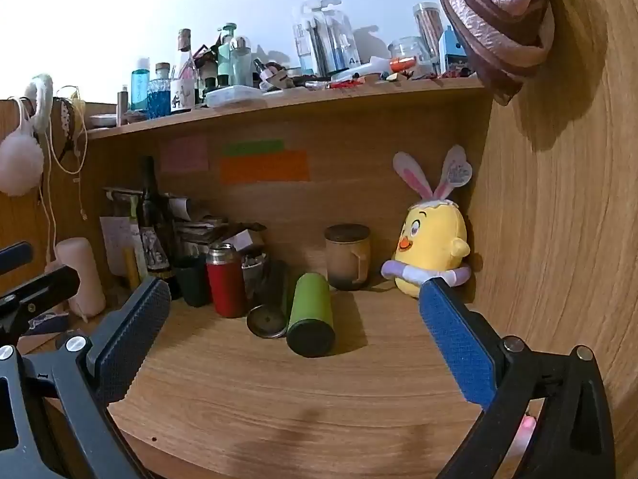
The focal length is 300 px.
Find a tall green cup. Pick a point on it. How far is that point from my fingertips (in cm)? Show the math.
Where the fingertips would meet: pixel (295, 279), depth: about 12.9 cm
Tall green cup: pixel (311, 337), depth: about 36.8 cm
Ahead = object depth - fingertip depth = 36.8 - 12.9 = 23.9 cm
Right of the fingertips: about 2.3 cm
Down from the fingertips: about 15.1 cm
Straight-line distance = sqrt(ahead^2 + right^2 + down^2) = sqrt(23.9^2 + 2.3^2 + 15.1^2) = 28.4 cm
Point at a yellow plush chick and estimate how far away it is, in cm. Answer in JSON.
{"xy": [433, 235], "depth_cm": 44.7}
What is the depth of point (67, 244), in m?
0.44
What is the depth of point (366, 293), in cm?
54.5
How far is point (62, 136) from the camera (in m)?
0.47
